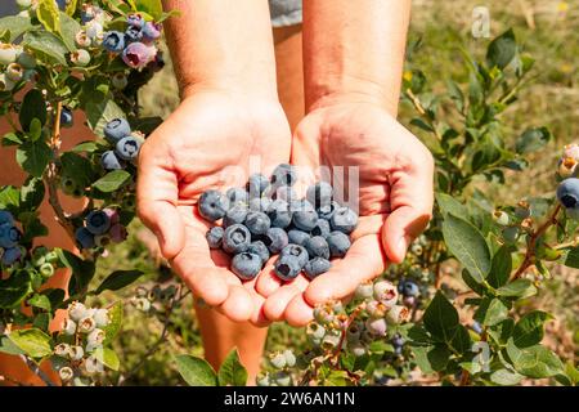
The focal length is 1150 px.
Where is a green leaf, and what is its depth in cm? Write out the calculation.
Position in the image: (467, 246)
Endpoints: (448, 215), (485, 277)
Span in pixels = sqrt((485 - 448)**2 + (277 - 215)**2) = 72 px
Physical span ~ 4.0 cm
Distance = focal length * physical span / span in pixels = 1150 * 4.0 / 72 = 63.9 cm
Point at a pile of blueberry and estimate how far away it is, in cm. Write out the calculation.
Position in the image: (278, 225)
Endpoints: (200, 214), (350, 232)
Span in pixels = sqrt((350 - 200)**2 + (232 - 214)**2) = 151 px
Physical span ~ 9.6 cm
Distance = focal length * physical span / span in pixels = 1150 * 9.6 / 151 = 73.1 cm
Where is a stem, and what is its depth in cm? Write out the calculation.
Position in the image: (534, 242)
Endpoints: (515, 278), (559, 205)
Span in pixels = sqrt((559 - 515)**2 + (278 - 205)**2) = 85 px
Physical span ~ 4.8 cm
Distance = focal length * physical span / span in pixels = 1150 * 4.8 / 85 = 64.9 cm
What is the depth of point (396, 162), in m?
0.710
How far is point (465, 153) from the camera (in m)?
0.874
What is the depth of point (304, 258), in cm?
70.3
